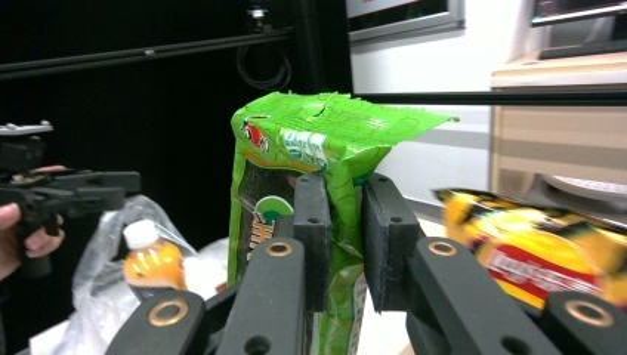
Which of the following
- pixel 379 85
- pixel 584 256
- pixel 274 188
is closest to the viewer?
pixel 274 188

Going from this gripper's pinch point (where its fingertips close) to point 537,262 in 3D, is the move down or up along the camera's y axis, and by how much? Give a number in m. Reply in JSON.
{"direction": "down", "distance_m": 0.045}

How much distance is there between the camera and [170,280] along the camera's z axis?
35.0cm

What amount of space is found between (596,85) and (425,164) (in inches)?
27.96

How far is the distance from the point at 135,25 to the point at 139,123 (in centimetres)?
34.0

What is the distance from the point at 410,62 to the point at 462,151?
1.514 ft

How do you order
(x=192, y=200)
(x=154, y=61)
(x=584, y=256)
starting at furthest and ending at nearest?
(x=192, y=200) → (x=154, y=61) → (x=584, y=256)

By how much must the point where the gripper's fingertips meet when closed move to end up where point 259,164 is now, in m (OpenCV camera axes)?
(-0.034, -0.015, 0.043)

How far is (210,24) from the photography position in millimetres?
1285

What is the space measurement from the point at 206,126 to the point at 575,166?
1460 mm

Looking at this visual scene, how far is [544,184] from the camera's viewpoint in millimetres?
1748

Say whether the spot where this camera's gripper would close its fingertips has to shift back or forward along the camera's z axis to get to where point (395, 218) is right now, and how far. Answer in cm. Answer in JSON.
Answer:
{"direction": "back", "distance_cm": 3.1}

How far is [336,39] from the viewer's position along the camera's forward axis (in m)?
1.411

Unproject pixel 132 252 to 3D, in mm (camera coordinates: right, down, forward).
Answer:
(-193, 80, 343)

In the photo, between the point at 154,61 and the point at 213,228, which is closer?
the point at 154,61

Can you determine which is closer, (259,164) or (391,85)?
(259,164)

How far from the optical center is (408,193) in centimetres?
173.3

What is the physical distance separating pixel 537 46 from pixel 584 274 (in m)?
1.762

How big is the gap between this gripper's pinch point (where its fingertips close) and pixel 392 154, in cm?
165.1

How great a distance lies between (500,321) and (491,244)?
0.643 ft

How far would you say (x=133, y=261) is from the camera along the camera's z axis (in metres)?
0.339

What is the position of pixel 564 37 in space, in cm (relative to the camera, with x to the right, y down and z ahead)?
(123.5, -68.9, 156.0)

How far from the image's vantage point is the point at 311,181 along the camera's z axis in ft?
0.336

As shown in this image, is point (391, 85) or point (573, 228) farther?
point (391, 85)

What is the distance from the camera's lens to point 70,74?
3.363 ft

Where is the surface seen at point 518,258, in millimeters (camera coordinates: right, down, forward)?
(135, 52, 209)

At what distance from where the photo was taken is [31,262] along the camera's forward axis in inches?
13.69
